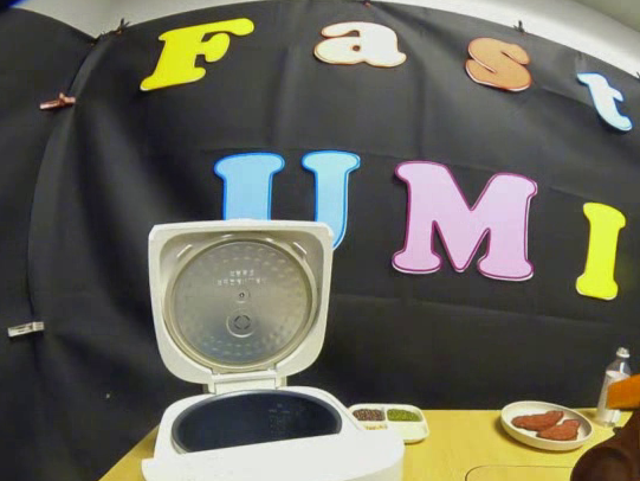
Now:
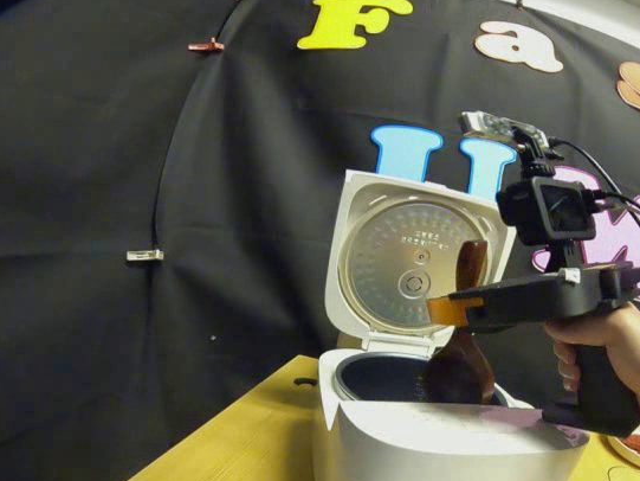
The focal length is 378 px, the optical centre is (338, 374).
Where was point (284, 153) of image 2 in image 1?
[135, 203]
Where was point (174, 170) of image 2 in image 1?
[40, 237]
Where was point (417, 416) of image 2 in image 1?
[210, 466]
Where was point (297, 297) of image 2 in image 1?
hidden
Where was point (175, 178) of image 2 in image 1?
[42, 245]
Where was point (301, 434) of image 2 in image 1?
hidden
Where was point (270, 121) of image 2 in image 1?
[119, 173]
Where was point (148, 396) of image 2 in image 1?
[62, 459]
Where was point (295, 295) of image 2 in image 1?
hidden
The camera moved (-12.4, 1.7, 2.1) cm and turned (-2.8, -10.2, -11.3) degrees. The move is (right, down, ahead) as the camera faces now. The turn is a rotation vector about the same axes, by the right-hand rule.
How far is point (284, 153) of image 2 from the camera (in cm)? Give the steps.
Same point in image 1: (135, 203)
Lens distortion: too large to triangulate
Depth ≈ 75.4 cm
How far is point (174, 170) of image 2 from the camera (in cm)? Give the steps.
Same point in image 1: (40, 237)
Lens distortion: too large to triangulate
Depth ≈ 73.7 cm
